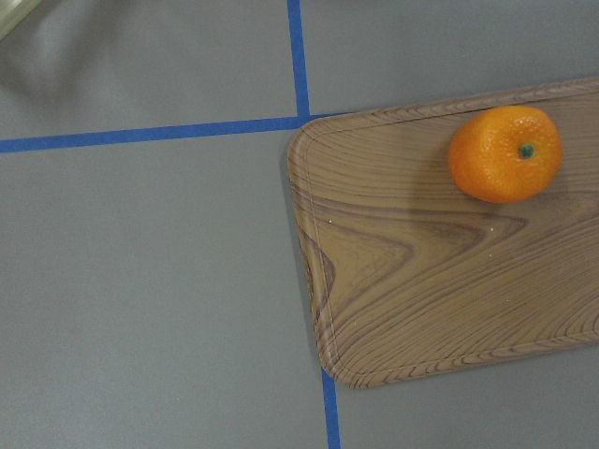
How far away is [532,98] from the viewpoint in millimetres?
351

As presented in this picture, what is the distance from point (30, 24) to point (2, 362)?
0.267 metres

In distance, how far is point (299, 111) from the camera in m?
0.351

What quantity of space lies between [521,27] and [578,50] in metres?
0.052

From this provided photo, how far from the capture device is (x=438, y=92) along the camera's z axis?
0.357 m

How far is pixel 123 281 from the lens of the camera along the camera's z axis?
346mm

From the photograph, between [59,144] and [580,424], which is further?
[580,424]

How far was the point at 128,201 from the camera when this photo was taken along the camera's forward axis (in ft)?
1.133

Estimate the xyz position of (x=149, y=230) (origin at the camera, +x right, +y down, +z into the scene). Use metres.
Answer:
(-0.120, 0.003, 0.347)

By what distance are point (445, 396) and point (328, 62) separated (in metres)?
0.290

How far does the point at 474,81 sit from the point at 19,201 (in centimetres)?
37.8

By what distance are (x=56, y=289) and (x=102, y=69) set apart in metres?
0.177

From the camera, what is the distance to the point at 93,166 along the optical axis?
34.3cm

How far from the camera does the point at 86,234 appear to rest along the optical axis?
1.129 feet

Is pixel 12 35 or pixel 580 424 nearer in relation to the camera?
pixel 12 35

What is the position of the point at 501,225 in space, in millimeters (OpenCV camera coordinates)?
(162, -1, 352)

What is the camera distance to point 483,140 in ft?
0.999

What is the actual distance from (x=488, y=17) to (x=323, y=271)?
24.9cm

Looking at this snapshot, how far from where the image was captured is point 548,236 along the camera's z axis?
35.4 cm

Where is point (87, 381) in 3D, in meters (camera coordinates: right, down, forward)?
(-0.169, 0.123, 0.346)
